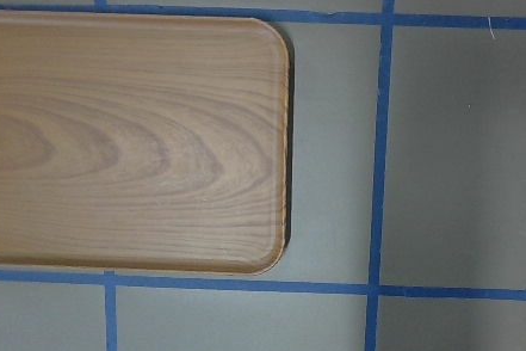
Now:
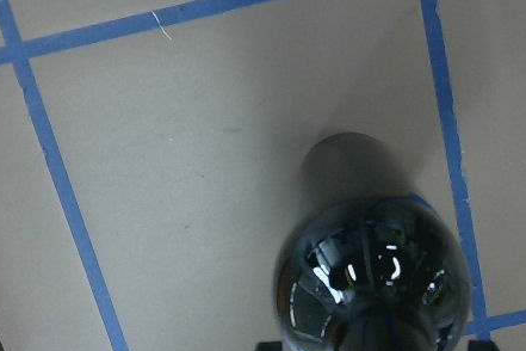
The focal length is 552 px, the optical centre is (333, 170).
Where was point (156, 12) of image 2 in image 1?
[490, 18]
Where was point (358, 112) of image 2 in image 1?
out of view
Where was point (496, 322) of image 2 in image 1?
out of view
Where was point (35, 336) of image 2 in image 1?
[317, 223]
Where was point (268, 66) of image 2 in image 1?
out of view
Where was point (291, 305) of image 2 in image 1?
moved
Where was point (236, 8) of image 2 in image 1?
out of view
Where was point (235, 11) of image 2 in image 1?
out of view
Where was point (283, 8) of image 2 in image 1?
out of view
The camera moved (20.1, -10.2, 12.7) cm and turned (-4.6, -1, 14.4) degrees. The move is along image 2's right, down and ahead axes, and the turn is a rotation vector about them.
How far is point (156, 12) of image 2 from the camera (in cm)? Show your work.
Same point in image 1: (490, 18)
Lens distortion: small
Corrected for the turn = (490, 18) rotated by (4.6, 1, -14.4) degrees = (455, -68)
Parallax in x = 455 − 156 = 299 px
Pixels from centre = 455 − 333 = 122 px
Depth = (focal length × move right − pixels from centre × move ahead) / parallax = (552 × 20.1 − 122 × 12.7) / 299 = (11095.2 − 1549.4) / 299 = 9545.8 / 299 = 31.9 cm
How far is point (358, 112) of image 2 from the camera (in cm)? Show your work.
Same point in image 1: out of view, so can't triangulate
Depth ≈ 33.5 cm
